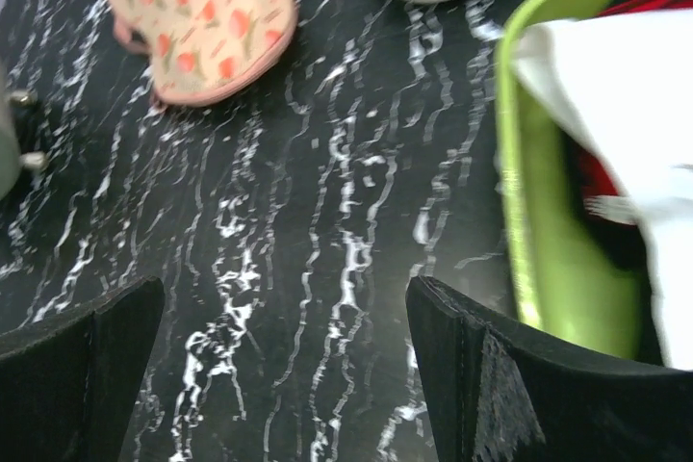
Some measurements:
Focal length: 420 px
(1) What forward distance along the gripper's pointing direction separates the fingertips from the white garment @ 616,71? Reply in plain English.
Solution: The gripper's remaining advance to be level with the white garment @ 616,71 is 11.1 cm.
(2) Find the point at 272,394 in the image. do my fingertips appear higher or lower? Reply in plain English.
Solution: The fingertips are higher in the image.
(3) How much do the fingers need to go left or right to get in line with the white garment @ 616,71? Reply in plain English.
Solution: Compared with the fingertips, the white garment @ 616,71 sits off to the side by 16.6 cm to the right.
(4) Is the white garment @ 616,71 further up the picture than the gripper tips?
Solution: Yes.
